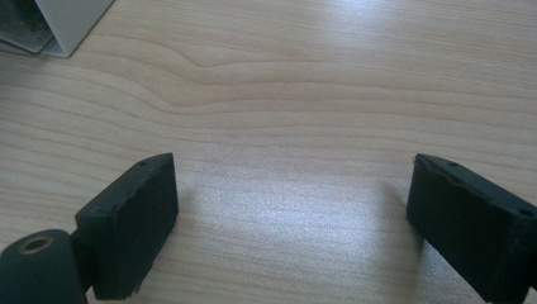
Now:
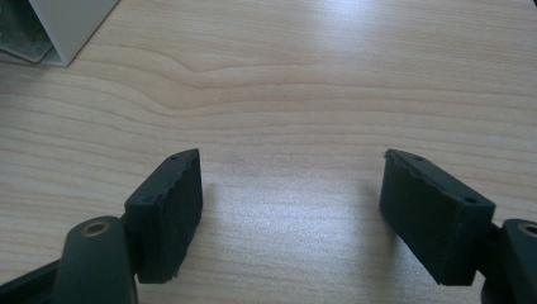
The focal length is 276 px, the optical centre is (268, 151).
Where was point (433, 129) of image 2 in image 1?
[450, 135]
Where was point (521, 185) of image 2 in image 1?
out of view
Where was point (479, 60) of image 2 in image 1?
[502, 61]
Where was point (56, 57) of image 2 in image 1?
[57, 48]
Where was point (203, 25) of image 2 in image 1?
[210, 17]
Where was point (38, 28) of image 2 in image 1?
[38, 17]
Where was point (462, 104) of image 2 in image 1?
[482, 108]
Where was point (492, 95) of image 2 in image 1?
[514, 100]
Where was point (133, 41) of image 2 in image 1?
[137, 32]
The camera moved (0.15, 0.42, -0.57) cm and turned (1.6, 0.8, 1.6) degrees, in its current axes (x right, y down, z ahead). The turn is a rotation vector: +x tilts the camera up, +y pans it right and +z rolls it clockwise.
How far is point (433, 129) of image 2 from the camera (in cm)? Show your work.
Match in image 1: (450, 135)
Lens distortion: small
Without the rotation = (450, 135) rotated by (-1.6, -0.8, -1.6) degrees = (444, 138)
Shift in x = 444 - 433 = 11 px
Pixels from centre = 444 - 268 = 176 px
Depth = (focal length * move right - pixels from centre * move ahead) / shift = (276 * 0.15 - 176 * (-0.57)) / 11 = (41.4 - (-100.32)) / 11 = 141.72 / 11 = 12.9 cm
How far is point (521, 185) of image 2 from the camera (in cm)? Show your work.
Match in image 1: out of view, so can't triangulate
Estimated depth: about 11.3 cm
